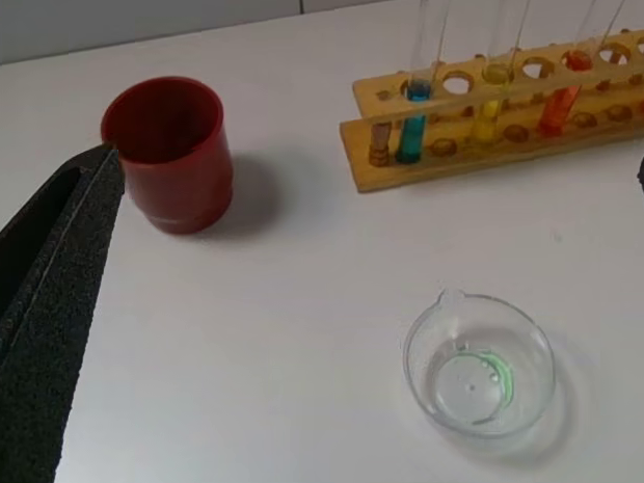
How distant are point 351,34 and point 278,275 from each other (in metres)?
0.247

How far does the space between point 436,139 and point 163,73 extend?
0.244m

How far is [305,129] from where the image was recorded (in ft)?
1.767

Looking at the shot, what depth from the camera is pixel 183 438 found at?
1.376ft

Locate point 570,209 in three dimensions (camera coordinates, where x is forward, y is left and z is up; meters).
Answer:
(0.492, -0.184, 0.024)

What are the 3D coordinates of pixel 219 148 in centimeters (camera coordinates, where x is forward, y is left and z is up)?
(44.1, 6.8, 6.2)

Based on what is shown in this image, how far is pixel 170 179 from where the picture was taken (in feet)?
1.413

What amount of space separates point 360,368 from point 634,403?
6.67 inches

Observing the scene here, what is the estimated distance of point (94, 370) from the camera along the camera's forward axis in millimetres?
443

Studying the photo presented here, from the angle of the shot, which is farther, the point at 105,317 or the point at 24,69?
the point at 24,69

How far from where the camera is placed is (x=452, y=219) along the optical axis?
1.614 feet

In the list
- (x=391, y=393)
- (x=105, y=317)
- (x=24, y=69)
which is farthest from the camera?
(x=24, y=69)

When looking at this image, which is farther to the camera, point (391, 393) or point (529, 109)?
point (529, 109)

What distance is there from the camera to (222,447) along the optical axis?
41.5 cm

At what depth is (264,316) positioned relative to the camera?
45.8 cm

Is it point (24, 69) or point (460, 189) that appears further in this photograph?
point (24, 69)

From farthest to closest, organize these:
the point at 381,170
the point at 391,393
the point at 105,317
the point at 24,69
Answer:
the point at 24,69 → the point at 381,170 → the point at 105,317 → the point at 391,393

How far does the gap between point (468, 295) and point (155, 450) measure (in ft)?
0.700

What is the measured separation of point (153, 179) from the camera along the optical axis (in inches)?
16.90

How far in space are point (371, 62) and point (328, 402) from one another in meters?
0.296

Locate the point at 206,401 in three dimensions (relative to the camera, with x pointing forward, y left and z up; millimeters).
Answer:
(430, 72, -99)

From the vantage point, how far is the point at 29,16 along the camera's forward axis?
57.2cm

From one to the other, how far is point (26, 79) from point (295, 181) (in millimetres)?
264
